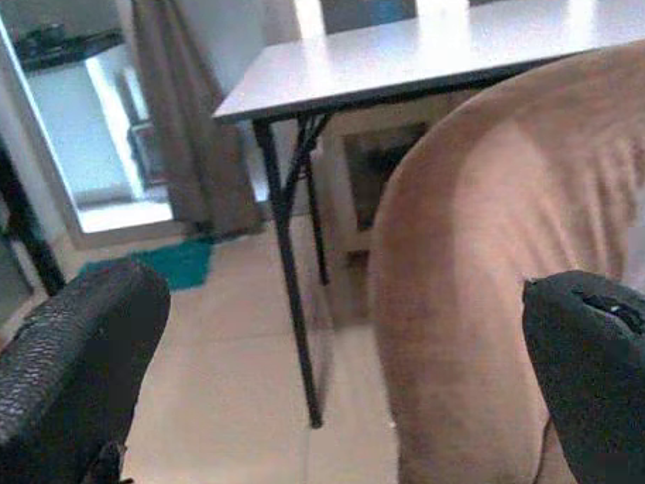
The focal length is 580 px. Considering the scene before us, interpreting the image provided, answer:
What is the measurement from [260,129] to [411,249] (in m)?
0.440

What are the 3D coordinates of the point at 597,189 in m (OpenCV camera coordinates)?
(0.314, -0.060, 0.672)

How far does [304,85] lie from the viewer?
93.6 centimetres

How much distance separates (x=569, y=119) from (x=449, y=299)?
30.4cm

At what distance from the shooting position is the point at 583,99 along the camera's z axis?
0.694 meters

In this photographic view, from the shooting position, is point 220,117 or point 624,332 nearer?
point 624,332

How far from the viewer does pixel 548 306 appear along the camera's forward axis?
94 mm

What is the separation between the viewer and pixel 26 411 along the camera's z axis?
60 mm

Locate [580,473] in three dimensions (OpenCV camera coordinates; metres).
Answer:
(0.038, 0.034, 0.086)

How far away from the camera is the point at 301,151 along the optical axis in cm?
106.1

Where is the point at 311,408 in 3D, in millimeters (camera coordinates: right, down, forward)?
(-23, 344, 1190)

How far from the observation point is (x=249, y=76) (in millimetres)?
1091

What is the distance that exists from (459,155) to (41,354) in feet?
2.016

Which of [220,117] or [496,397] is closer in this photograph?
[496,397]

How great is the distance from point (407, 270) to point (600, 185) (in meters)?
0.281

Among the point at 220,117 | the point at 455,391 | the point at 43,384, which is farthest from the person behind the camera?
the point at 220,117

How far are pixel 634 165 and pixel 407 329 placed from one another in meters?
0.360

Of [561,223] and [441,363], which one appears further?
[561,223]

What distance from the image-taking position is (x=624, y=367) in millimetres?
75

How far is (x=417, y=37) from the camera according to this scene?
1.114m

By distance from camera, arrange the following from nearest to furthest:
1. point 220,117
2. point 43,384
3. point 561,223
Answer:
point 43,384 < point 561,223 < point 220,117

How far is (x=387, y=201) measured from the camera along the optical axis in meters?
0.640

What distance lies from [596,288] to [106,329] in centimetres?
7.1
